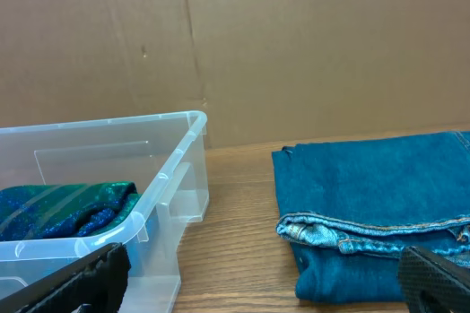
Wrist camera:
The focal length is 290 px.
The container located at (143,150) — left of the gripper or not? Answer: Yes.
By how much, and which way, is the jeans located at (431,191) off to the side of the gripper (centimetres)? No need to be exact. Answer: 19 cm to the right.
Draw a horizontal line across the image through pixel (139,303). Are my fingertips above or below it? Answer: Above.
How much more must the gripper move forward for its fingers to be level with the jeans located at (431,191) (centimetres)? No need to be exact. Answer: 21 cm.
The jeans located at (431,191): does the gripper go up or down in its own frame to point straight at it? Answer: Down.
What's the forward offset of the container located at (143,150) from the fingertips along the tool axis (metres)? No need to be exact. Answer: 0.34 m.
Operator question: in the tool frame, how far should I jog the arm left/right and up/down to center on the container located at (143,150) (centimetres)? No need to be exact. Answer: 19 cm to the left, 11 cm down.
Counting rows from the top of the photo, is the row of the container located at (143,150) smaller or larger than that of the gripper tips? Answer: Smaller.
